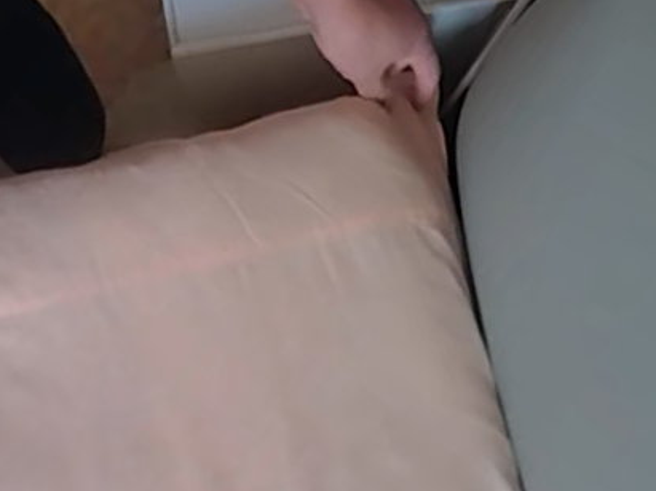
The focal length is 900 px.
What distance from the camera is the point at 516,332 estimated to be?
594mm

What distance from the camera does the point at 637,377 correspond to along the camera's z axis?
566 millimetres

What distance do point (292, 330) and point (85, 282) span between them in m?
0.134

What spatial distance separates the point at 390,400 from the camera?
1.826 ft

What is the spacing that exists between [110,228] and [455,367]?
0.232 meters

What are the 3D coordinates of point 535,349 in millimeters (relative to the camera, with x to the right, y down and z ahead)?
(131, 63, 586)

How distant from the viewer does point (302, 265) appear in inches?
22.28

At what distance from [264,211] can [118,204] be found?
95 mm

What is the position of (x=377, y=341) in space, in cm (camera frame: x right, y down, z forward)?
(3.0, 5.6, 56.0)

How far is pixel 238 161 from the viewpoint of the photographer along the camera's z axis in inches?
22.89

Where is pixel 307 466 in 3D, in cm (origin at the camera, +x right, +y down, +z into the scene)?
(-1.2, 12.6, 55.1)

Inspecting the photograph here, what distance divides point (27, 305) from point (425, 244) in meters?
0.252

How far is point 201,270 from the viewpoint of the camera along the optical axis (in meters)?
0.568

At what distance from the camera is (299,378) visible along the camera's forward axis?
55.8cm

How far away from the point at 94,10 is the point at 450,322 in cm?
84.7

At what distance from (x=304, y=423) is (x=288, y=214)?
12.5cm

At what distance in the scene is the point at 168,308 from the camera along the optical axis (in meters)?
0.567

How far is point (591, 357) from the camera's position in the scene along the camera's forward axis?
0.578 metres
